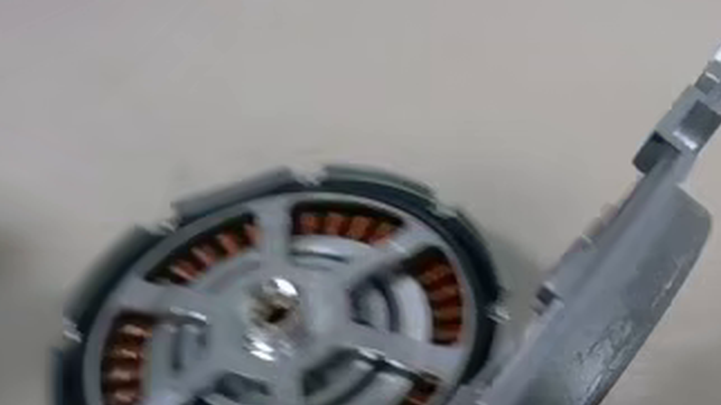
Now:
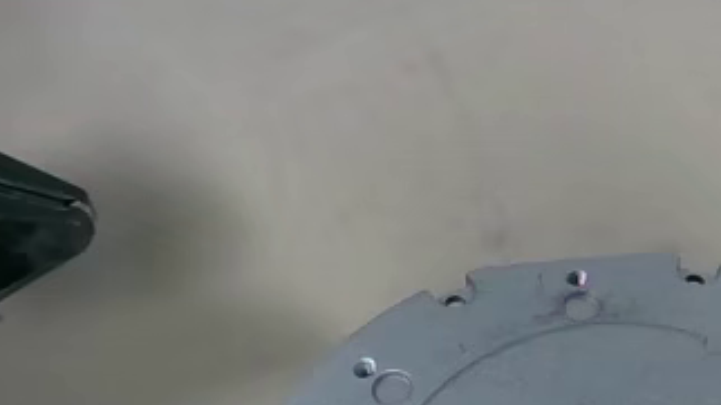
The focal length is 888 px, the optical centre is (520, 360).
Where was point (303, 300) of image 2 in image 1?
[69, 259]
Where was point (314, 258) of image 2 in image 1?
[69, 229]
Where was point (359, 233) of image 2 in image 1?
[99, 205]
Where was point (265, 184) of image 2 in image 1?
[13, 191]
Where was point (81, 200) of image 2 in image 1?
out of view
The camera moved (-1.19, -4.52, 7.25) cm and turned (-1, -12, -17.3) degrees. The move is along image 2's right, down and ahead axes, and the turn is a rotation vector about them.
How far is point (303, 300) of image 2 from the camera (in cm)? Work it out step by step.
In image 1: (69, 259)
Lens distortion: small
With the camera's turn undone = (69, 259) rotated by (1, 12, 17.3) degrees = (327, 157)
Shift in y = 157 - 300 = -143 px
Pixels from centre = 157 - 360 = -203 px
Depth = (focal length * move down - pixels from centre * move ahead) / shift = (888 * (-4.52) - (-203) * 7.25) / (-143) = (-4013.76 - (-1471.75)) / (-143) = -2542.01 / (-143) = 17.8 cm
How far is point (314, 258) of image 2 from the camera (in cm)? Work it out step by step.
In image 1: (69, 229)
Lens distortion: small
With the camera's turn undone = (69, 229) rotated by (1, 12, 17.3) degrees = (335, 131)
Shift in y = 131 - 258 = -127 px
Pixels from centre = 131 - 360 = -229 px
Depth = (focal length * move down - pixels from centre * move ahead) / shift = (888 * (-4.52) - (-229) * 7.25) / (-127) = (-4013.76 - (-1660.25)) / (-127) = -2353.51 / (-127) = 18.5 cm
